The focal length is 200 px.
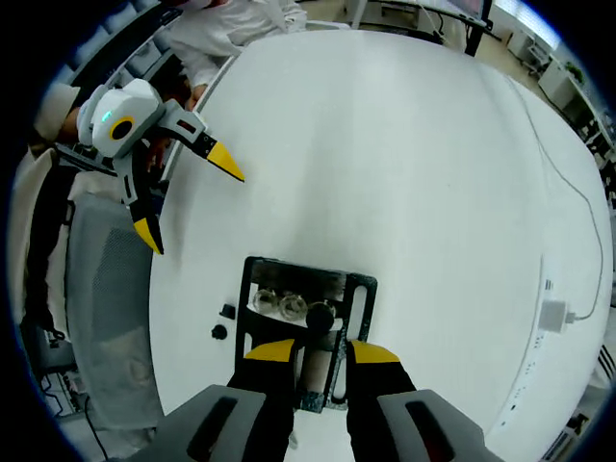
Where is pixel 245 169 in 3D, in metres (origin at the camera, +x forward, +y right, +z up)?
(0.228, -0.088, 0.093)

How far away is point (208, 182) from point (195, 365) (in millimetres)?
251

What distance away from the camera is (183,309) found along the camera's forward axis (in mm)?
220

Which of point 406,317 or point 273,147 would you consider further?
point 273,147

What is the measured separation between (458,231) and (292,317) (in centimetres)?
18.8

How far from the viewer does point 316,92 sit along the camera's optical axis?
23.0 centimetres

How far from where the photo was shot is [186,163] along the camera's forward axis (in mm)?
251

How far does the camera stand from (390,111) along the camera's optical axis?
210 millimetres

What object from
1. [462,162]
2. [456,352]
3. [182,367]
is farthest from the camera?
[182,367]

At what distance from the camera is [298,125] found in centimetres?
22.5

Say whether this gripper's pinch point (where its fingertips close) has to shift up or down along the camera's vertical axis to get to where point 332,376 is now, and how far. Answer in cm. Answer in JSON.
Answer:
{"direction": "down", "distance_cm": 6.0}

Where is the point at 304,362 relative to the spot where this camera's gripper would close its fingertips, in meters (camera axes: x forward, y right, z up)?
(0.037, -0.016, -0.043)

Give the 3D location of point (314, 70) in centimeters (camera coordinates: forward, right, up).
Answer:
(23.9, -0.5, 28.0)

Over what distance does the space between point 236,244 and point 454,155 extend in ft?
0.928

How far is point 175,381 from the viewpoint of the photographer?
0.209m

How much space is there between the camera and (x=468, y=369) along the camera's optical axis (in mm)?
158

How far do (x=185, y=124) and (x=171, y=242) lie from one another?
16.5cm

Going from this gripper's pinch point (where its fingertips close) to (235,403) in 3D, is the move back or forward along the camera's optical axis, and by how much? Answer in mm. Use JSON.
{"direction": "back", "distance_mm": 78}

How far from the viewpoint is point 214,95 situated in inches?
10.57

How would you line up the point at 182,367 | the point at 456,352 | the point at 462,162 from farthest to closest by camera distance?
1. the point at 182,367
2. the point at 462,162
3. the point at 456,352

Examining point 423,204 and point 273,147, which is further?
point 273,147

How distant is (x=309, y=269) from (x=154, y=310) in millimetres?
268

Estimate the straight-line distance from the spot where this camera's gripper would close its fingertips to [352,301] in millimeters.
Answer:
70

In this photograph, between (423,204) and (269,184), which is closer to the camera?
(423,204)

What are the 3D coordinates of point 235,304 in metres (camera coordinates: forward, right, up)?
(0.209, -0.092, -0.066)

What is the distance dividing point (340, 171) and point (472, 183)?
162 mm

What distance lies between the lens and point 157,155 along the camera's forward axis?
0.188 m
